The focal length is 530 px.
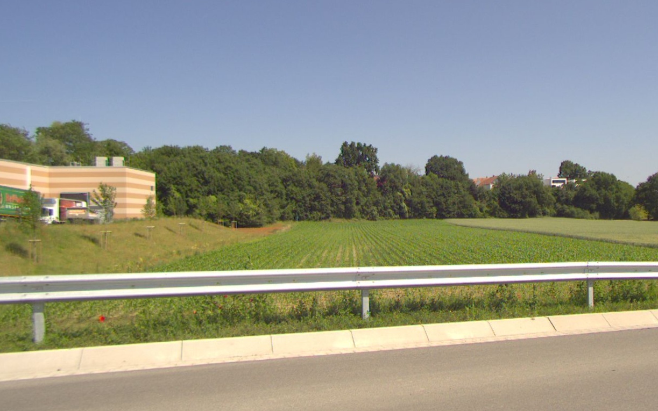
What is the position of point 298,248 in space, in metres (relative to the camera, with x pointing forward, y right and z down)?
(55.30, -2.92, 4.28)

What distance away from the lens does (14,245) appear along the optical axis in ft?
121

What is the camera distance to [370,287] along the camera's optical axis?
793 centimetres

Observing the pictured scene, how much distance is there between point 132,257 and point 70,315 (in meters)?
21.8

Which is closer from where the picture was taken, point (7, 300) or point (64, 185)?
point (7, 300)

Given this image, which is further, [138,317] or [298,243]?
[298,243]

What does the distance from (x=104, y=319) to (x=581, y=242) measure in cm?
4740

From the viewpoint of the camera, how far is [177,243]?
58310 mm

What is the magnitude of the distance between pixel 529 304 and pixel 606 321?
1151mm

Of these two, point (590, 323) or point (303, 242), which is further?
point (303, 242)

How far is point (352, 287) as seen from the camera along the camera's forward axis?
7797 millimetres

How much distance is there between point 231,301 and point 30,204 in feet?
107

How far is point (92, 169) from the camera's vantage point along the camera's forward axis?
2750 inches

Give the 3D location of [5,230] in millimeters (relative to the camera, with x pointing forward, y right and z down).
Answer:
(38087, -21258, 1660)

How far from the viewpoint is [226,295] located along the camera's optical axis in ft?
25.1

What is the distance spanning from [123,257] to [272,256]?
38.3 feet

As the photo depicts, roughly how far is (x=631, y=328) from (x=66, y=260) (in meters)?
37.8

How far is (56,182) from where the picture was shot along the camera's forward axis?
2752 inches

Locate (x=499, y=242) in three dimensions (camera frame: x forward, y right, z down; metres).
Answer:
(55.81, 18.60, 3.85)

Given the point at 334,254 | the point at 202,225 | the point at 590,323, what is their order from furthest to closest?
the point at 202,225, the point at 334,254, the point at 590,323

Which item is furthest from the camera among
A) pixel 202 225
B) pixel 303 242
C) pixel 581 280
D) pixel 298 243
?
pixel 202 225

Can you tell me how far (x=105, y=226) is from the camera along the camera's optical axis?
53184mm

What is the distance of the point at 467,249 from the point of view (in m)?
48.3
